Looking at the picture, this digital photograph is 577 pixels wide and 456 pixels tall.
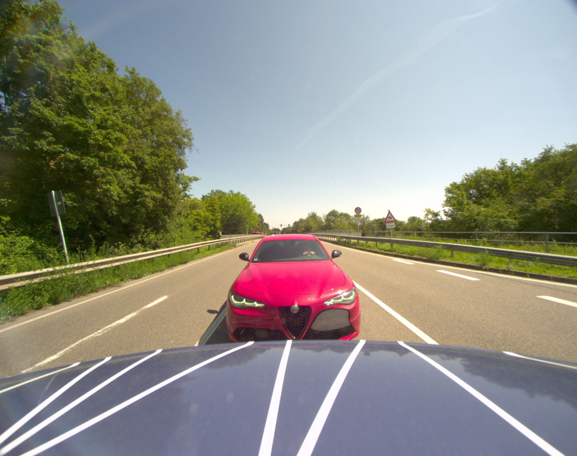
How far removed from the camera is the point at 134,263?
792 centimetres

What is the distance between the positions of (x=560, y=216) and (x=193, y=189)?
108 feet

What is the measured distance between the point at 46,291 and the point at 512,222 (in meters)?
28.4

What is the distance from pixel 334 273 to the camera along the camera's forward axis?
3968mm

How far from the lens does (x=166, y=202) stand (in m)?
15.2

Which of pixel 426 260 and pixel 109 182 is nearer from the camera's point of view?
pixel 109 182

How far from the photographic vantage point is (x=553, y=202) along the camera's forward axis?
52.4ft

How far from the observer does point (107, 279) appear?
6.62 metres

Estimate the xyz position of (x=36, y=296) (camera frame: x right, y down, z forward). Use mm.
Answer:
(-5631, 1534, 4844)

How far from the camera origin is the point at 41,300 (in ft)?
15.6

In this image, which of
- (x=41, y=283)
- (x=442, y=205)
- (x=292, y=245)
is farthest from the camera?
(x=442, y=205)

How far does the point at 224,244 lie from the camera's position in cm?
2046

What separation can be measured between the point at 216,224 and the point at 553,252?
5959 cm

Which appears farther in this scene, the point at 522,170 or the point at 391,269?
the point at 522,170

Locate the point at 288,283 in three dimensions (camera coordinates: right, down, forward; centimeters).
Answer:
(0, 79, 306)

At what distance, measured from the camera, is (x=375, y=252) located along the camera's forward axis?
13821mm

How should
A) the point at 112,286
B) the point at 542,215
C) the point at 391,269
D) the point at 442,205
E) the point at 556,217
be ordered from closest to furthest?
the point at 112,286
the point at 391,269
the point at 556,217
the point at 542,215
the point at 442,205

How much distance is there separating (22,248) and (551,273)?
51.9 ft

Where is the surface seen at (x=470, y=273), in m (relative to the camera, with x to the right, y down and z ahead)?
(6.38, 1.60, 7.51)

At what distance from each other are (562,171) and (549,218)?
25.5 feet

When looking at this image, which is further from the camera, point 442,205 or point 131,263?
point 442,205

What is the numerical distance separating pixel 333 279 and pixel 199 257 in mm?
11935

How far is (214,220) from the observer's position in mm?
58379
